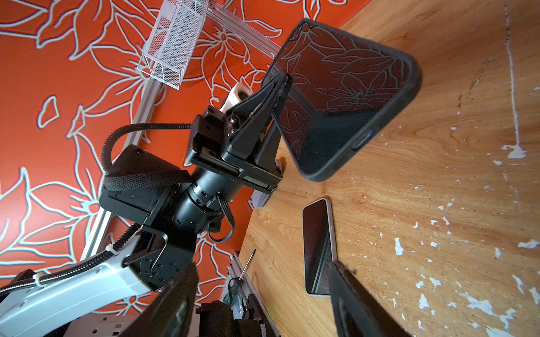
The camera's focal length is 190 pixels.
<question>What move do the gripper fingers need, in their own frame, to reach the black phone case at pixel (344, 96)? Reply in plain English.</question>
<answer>47 millimetres to the right, 71 millimetres up and 49 millimetres forward from the fingertips.</answer>
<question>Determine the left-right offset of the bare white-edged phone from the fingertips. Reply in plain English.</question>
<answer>Roughly 101 millimetres to the right for the bare white-edged phone.</answer>
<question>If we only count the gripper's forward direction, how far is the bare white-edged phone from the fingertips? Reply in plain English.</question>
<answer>Around 178 millimetres forward.</answer>
